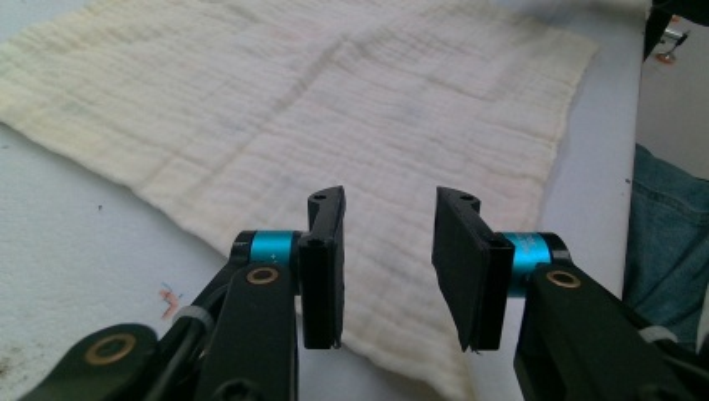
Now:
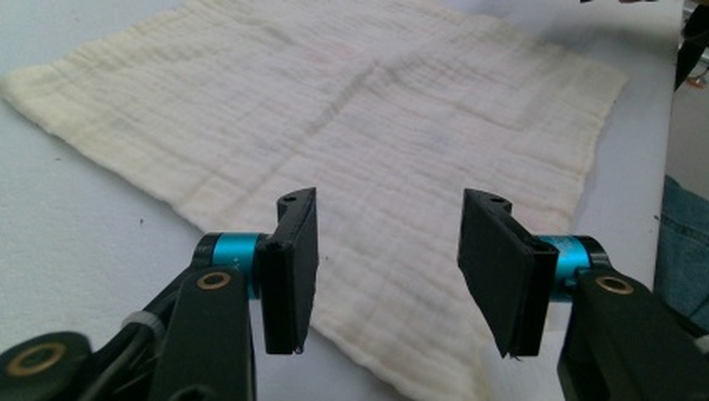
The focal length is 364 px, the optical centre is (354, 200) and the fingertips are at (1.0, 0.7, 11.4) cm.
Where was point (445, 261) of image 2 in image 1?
[419, 232]
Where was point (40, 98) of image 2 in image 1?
out of view
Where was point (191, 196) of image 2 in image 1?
[152, 178]
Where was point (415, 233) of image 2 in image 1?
[388, 205]
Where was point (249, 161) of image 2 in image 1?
[214, 140]
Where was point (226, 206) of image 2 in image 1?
[190, 187]
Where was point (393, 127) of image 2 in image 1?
[364, 102]
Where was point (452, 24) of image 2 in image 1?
out of view
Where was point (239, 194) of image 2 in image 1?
[204, 174]
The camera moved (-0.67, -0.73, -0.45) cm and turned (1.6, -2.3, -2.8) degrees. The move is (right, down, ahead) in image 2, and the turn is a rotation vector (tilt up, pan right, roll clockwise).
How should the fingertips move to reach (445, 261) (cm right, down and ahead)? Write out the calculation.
In image 1: (419, 232)
Lens distortion: small
Corrected for the turn = (419, 232) rotated by (-1.6, 2.3, 2.8) degrees = (432, 246)
Disparity in y = 246 - 261 = -15 px
Pixels from centre = 246 - 200 = 46 px
Depth = (focal length × move down - pixels from centre × move ahead) / disparity = (364 × (-0.73) - 46 × (-0.45)) / (-15) = (-265.72 - (-20.7)) / (-15) = -245.02 / (-15) = 16.3 cm
Right of the camera = (x - centre x) × depth / focal length = (445 - 354) × 16.3 / 364 = 4.1 cm
Down from the camera = (y - centre y) × depth / focal length = (261 - 200) × 16.3 / 364 = 2.7 cm
From the fingertips = (right, down, depth) - fingertips = (4.1, 2.7, 16.3) - (1.0, 0.7, 11.4) = (3.1, 2.0, 4.9) cm
Would closing now pinch that exact spot? no
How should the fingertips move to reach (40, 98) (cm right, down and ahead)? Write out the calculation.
In image 1: out of view, so can't triangulate
Depth by eye ≈ 19.6 cm
Right of the camera ≈ -17.1 cm
Down from the camera ≈ -5.5 cm
From the fingertips = (right, down, depth) - fingertips = (-17.1, -5.5, 19.6) - (1.0, 0.7, 11.4) = (-18.1, -6.2, 8.2) cm
Would closing now pinch that exact spot? no
